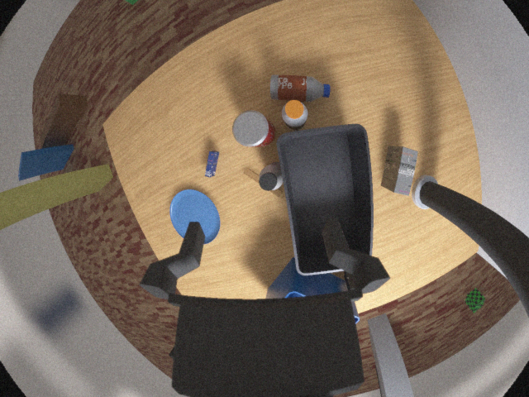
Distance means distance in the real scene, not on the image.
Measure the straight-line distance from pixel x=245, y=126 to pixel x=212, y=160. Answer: 15.4cm
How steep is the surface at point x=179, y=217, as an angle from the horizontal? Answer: 2 degrees
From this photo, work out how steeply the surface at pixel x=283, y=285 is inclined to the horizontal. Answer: 90 degrees
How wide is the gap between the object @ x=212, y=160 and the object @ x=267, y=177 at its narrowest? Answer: 12.7cm
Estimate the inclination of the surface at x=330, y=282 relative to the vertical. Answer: 0 degrees
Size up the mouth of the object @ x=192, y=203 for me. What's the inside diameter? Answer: 16.4cm
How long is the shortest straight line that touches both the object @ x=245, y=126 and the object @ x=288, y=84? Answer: 4.5cm
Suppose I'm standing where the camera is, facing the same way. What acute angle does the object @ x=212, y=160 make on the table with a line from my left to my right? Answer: 75 degrees
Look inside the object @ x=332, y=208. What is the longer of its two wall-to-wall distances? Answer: 27.1cm
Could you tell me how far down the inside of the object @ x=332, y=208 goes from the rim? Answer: 12.1cm
